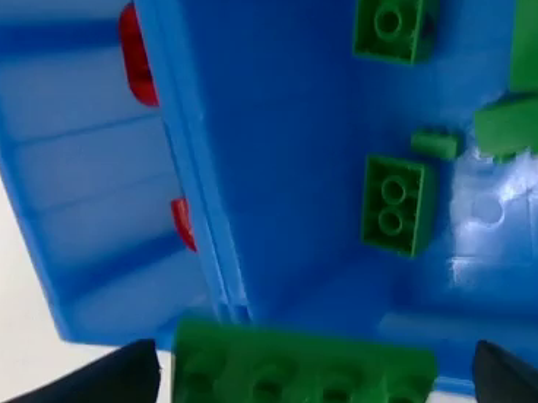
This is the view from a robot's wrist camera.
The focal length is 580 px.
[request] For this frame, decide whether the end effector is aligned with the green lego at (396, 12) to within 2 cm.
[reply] No
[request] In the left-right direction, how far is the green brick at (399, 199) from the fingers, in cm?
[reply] Around 3.6 cm right.
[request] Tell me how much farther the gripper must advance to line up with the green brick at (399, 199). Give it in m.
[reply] Approximately 0.134 m.
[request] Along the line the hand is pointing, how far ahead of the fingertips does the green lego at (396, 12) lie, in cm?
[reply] About 16.5 cm.
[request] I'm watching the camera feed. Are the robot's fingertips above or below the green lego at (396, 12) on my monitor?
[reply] In the image, the robot's fingertips are below the green lego at (396, 12).
